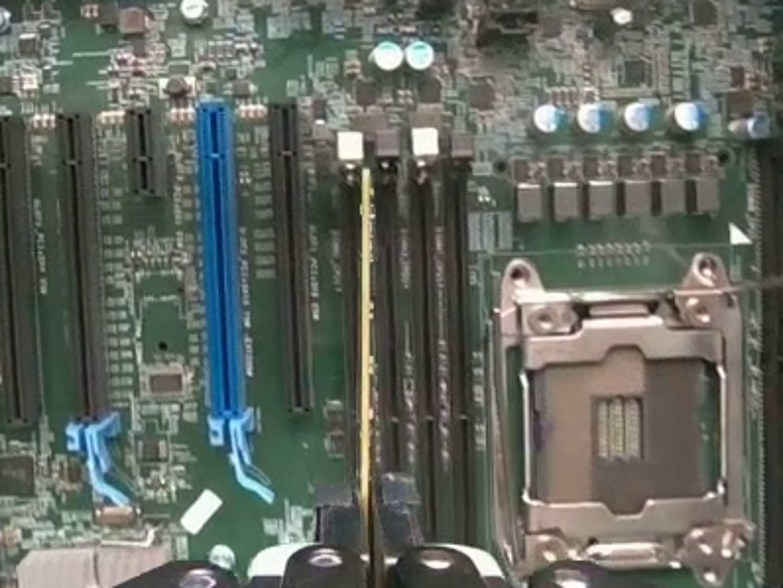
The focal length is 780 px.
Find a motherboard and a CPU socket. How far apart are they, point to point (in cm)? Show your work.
Motherboard: pixel (579, 132), depth: about 22.4 cm
CPU socket: pixel (632, 372), depth: about 22.9 cm
Difference in the image plane: about 7.3 cm
Depth difference = 22.9 - 22.4 = 0.5 cm
Distance = sqrt(difference in the image plane^2 + depth difference^2) = sqrt(7.3^2 + 0.5^2) = 7.3 cm
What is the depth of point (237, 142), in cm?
22.9
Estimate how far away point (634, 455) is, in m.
0.231
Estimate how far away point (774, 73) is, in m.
0.229
